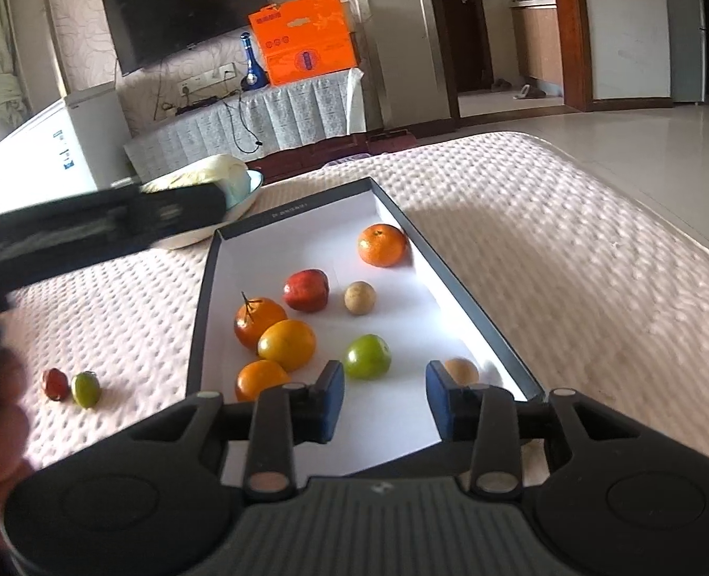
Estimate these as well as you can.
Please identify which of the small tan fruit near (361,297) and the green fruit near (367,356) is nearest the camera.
the green fruit
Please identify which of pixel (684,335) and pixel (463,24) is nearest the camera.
pixel (684,335)
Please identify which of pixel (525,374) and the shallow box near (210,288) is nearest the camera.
pixel (525,374)
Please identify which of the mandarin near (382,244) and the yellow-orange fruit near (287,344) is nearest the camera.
the yellow-orange fruit
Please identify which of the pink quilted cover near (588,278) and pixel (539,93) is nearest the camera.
the pink quilted cover near (588,278)
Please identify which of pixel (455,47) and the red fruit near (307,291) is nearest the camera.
the red fruit near (307,291)
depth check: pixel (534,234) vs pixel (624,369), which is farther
pixel (534,234)
